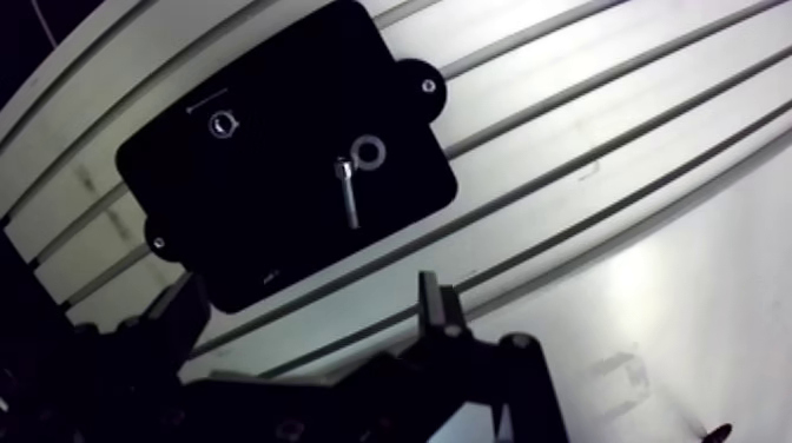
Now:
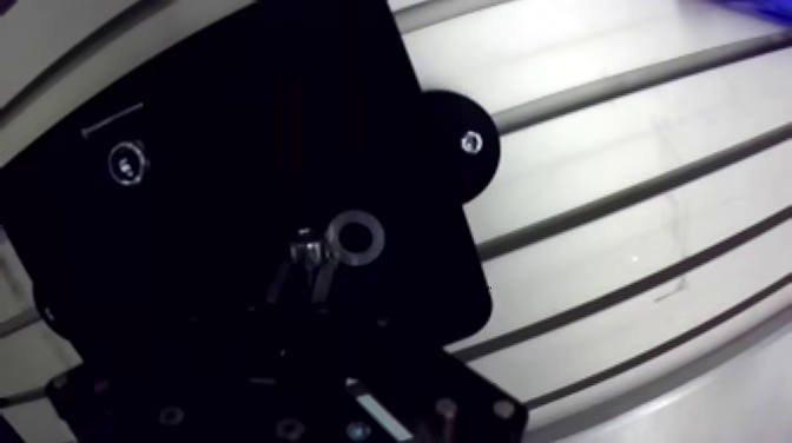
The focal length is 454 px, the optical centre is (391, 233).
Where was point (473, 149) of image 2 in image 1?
[429, 89]
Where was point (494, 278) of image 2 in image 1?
[458, 171]
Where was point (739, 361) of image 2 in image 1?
[667, 227]
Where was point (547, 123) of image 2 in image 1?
[475, 69]
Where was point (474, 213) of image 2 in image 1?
[438, 129]
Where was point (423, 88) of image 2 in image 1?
[396, 59]
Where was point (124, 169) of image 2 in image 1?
[219, 128]
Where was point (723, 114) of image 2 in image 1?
[602, 46]
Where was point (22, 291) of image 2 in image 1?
[131, 235]
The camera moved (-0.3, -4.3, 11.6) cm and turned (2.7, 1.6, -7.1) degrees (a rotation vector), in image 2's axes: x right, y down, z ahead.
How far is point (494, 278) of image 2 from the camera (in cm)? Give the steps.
Match in image 1: (458, 171)
Lens distortion: small
Corrected for the turn = (458, 171) rotated by (-2.7, -1.6, 7.1) degrees = (451, 201)
Disparity in y = 201 - 278 = -77 px
Pixels from centre = 201 - 233 = -32 px
Depth = (focal length × move down - pixels from centre × move ahead) / disparity = (454 × (-4.3) - (-32) × 11.6) / (-77) = (-1952.2 - (-371.2)) / (-77) = -1581 / (-77) = 20.5 cm
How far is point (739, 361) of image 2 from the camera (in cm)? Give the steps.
Match in image 1: (667, 227)
Lens distortion: too large to triangulate
Estimated depth ≈ 21.7 cm
